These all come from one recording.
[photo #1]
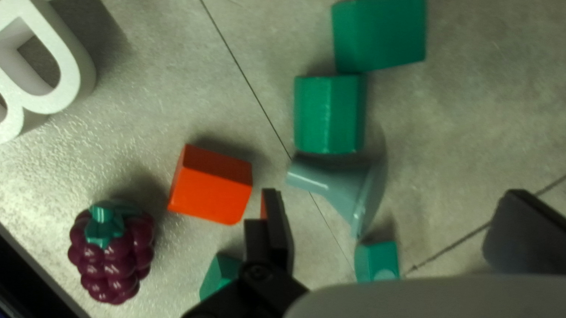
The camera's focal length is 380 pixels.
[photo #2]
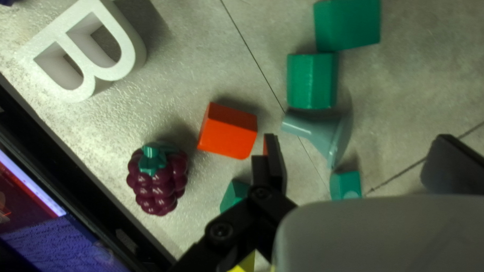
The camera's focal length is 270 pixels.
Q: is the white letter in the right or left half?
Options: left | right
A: left
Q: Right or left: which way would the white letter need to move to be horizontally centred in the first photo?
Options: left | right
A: right
